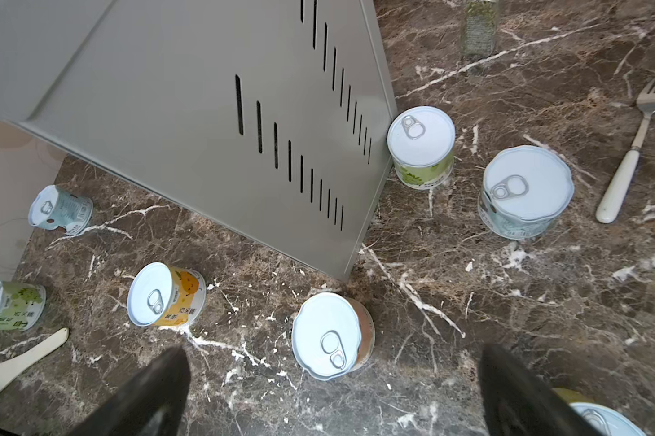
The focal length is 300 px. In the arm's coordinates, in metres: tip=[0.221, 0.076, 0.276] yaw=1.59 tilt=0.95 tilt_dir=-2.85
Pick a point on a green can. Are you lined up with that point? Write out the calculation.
Green can: pixel (421, 133)
Going straight down, the gripper lands at: (417, 345)
Error right in the picture ≈ 0.036 m
Error up in the picture ≈ 0.206 m
Picture right, in the arm's axes = (cos(yaw), sin(yaw)) = (cos(1.59), sin(1.59)) = (-0.019, 1.000)
Picture up, in the arm's axes = (-sin(yaw), cos(yaw)) = (-1.000, -0.019)
Move = error right × picture right + error up × picture up = 0.036 × (-0.019, 1.000) + 0.206 × (-1.000, -0.019) = (-0.207, 0.032) m
New position = tip + move = (0.221, 0.076) + (-0.207, 0.032) = (0.014, 0.108) m
Length of the move = √((-0.207)² + 0.032²) = 0.209 m
Lined up (within 0.02 m)? 0.209 ≥ 0.02, so no
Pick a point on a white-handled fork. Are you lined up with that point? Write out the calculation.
White-handled fork: pixel (652, 99)
Going straight down, the gripper lands at: (417, 345)
Error right in the picture ≈ 0.272 m
Error up in the picture ≈ 0.220 m
Picture right, in the arm's axes = (cos(yaw), sin(yaw)) = (cos(1.59), sin(1.59)) = (-0.019, 1.000)
Picture up, in the arm's axes = (-sin(yaw), cos(yaw)) = (-1.000, -0.019)
Move = error right × picture right + error up × picture up = 0.272 × (-0.019, 1.000) + 0.220 × (-1.000, -0.019) = (-0.225, 0.268) m
New position = tip + move = (0.221, 0.076) + (-0.225, 0.268) = (-0.004, 0.344) m
Length of the move = √((-0.225)² + 0.268²) = 0.350 m
Lined up (within 0.02 m)? 0.350 ≥ 0.02, so no
